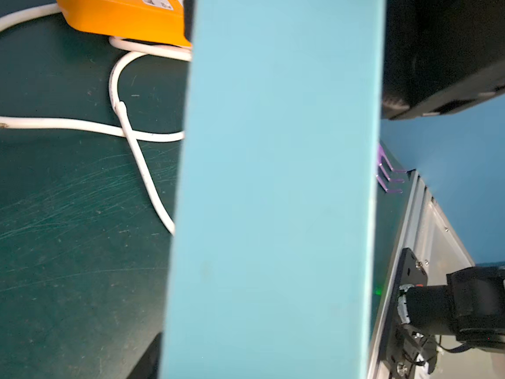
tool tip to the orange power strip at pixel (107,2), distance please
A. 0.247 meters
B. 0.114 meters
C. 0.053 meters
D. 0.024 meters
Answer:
A. 0.247 meters
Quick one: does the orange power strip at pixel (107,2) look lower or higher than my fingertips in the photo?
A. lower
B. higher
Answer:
B. higher
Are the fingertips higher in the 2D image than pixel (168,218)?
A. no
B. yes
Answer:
A. no
